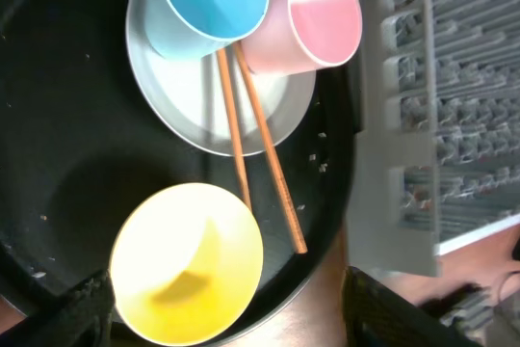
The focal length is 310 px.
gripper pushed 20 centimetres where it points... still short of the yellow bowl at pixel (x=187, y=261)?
No
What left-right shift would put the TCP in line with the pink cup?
8.0 centimetres right
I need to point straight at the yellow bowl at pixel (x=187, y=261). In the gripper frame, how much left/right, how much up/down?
3.7 centimetres left; 12.0 centimetres down
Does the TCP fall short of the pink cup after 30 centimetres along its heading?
No
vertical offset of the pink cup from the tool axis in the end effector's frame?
6.8 centimetres up
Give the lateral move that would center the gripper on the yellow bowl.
3.7 centimetres left
